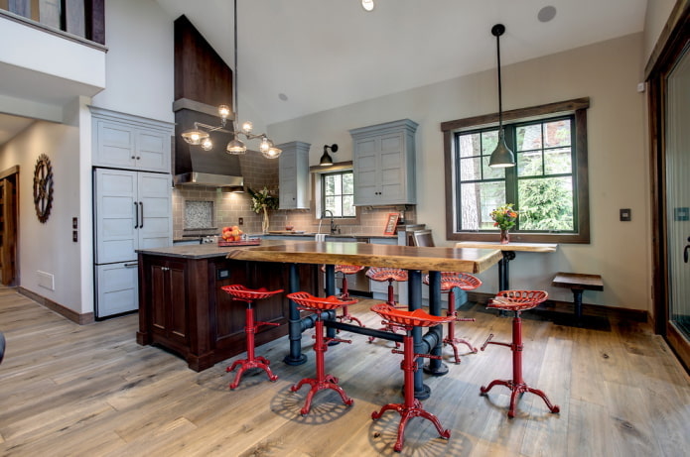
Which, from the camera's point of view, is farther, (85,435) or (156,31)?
(156,31)

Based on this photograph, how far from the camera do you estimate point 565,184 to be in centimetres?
419

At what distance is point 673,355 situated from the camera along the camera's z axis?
2.80m

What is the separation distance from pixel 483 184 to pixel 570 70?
1.60 meters

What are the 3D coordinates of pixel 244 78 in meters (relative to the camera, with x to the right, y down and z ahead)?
(-1.79, -2.68, 6.20)

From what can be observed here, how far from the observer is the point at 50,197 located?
4.74 metres

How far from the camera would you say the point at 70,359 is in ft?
9.96

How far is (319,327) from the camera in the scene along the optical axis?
88.0 inches

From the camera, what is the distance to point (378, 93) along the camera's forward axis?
543 centimetres

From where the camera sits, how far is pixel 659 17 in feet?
9.60

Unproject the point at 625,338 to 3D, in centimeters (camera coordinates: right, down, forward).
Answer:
(263, 103, 324)

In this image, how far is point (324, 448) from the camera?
5.86ft

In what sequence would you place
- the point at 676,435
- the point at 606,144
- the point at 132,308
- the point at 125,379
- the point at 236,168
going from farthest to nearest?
the point at 236,168, the point at 132,308, the point at 606,144, the point at 125,379, the point at 676,435

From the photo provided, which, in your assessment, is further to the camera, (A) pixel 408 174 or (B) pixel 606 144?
(A) pixel 408 174

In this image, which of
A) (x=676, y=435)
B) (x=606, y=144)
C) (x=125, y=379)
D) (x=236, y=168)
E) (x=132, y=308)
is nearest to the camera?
(x=676, y=435)

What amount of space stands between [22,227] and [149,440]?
6044 mm

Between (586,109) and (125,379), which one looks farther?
(586,109)

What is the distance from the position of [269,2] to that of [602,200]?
4887 millimetres

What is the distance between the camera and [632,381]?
2418mm

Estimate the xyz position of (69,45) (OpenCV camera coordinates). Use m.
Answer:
(-2.86, -1.90, 3.59)

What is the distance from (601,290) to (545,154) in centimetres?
172

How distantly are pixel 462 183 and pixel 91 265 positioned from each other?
491 centimetres

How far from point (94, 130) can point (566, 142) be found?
571cm
